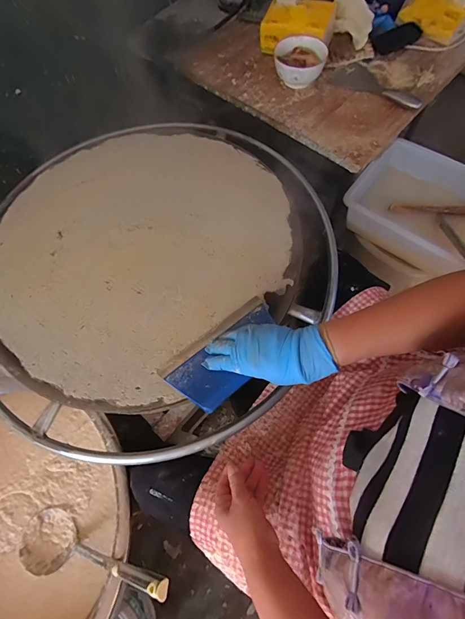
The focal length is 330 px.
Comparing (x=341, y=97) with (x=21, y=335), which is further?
(x=341, y=97)

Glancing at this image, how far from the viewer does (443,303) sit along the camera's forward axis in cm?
35.2

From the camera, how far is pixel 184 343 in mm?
529

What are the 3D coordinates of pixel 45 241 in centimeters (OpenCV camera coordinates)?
(-35.1, -12.9, 62.2)

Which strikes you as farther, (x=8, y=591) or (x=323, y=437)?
(x=8, y=591)

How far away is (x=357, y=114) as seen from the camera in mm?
750

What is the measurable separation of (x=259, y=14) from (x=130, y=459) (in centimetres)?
117.9

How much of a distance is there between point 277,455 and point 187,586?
59.6cm

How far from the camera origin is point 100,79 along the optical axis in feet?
3.328

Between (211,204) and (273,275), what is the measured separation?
19.4 cm

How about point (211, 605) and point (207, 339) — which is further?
point (211, 605)

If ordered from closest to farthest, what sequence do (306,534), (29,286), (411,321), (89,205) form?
(411,321) < (306,534) < (29,286) < (89,205)

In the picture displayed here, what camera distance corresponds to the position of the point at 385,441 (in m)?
0.314

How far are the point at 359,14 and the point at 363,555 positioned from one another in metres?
1.084

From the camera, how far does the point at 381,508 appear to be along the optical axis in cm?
25.9

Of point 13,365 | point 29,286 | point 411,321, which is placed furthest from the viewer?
point 29,286

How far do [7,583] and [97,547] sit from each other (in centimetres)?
17.2

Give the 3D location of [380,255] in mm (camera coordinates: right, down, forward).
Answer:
(388, -141, 869)

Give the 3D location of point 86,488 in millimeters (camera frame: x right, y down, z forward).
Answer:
(-304, 372, 688)

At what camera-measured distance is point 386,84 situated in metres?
0.791

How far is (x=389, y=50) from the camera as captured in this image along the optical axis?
0.831m

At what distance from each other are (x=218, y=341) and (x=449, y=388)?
0.930 feet

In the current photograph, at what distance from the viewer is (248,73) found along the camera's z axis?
84.0cm
